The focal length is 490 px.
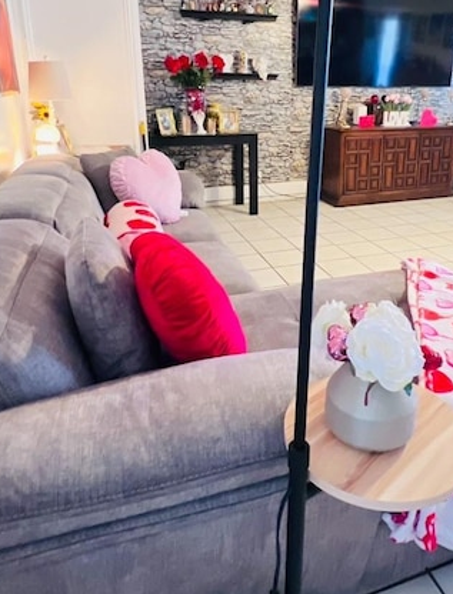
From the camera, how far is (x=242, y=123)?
4404 millimetres

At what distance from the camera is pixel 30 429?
0.87 metres

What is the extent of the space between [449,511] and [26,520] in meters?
0.85

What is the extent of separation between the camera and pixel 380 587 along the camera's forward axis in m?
1.25

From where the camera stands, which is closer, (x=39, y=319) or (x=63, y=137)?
(x=39, y=319)

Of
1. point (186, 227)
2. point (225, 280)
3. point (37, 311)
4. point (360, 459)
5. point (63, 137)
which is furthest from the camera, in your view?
point (63, 137)

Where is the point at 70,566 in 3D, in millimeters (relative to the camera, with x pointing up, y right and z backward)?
(-419, -239, -904)

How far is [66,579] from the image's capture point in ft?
3.00

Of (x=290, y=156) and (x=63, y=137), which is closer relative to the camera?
(x=63, y=137)

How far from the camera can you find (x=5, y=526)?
83cm

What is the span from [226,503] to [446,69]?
16.8 feet

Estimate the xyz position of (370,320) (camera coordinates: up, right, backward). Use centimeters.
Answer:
(-3, 22, -72)

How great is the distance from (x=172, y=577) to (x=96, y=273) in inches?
22.4

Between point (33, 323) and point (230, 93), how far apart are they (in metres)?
3.81

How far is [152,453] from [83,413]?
139 mm

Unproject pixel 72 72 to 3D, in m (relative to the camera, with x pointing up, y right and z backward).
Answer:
(1.62, -1.08, -3.41)

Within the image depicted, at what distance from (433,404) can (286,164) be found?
4119 millimetres

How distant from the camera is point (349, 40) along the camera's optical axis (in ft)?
13.9

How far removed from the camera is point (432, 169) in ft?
14.9

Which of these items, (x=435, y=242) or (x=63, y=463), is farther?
(x=435, y=242)

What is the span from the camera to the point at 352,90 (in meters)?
4.50

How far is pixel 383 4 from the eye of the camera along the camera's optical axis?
4.16 meters

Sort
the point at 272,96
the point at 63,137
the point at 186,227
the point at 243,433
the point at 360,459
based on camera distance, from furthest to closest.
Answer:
the point at 272,96 → the point at 63,137 → the point at 186,227 → the point at 243,433 → the point at 360,459
